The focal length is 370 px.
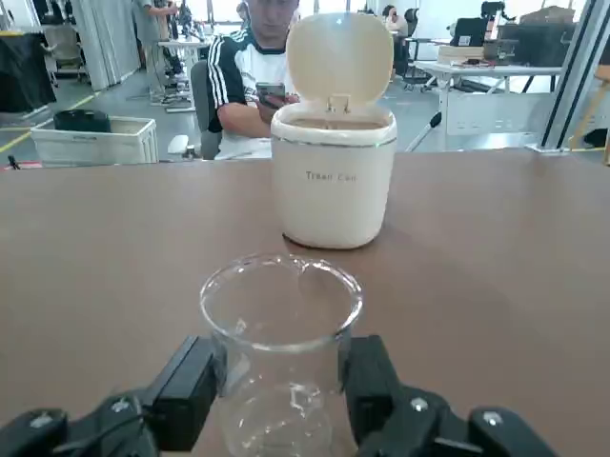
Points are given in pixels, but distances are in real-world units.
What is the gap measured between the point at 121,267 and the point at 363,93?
32.7 centimetres

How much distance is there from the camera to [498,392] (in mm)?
257

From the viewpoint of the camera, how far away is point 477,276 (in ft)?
1.226

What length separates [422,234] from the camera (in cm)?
44.6

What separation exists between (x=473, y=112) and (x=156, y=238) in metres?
2.475

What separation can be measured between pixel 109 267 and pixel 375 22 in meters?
0.365

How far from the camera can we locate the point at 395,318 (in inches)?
12.65

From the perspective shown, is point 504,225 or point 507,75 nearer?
point 504,225

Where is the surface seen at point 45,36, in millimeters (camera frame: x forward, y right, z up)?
(5243, -3762, 2810)

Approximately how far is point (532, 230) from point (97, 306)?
0.492 metres

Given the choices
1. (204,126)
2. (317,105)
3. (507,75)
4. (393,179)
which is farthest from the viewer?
(507,75)

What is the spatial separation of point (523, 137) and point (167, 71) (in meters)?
4.743

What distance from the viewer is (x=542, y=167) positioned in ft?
2.169

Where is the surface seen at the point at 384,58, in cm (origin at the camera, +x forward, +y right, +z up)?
(38.7, 8.1, 18.4)

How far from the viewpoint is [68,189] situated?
0.548 meters

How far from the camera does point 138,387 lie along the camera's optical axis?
25.8 centimetres

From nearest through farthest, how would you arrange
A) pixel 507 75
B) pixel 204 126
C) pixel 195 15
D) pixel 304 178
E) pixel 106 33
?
pixel 304 178, pixel 204 126, pixel 507 75, pixel 195 15, pixel 106 33

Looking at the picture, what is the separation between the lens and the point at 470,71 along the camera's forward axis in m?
2.082

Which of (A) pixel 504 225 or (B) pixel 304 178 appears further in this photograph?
(A) pixel 504 225

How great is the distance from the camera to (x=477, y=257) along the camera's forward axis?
405mm

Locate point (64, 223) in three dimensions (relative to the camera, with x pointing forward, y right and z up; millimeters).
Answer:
(462, -308, 12)

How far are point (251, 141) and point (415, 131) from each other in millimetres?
3018

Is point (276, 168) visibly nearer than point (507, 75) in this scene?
Yes
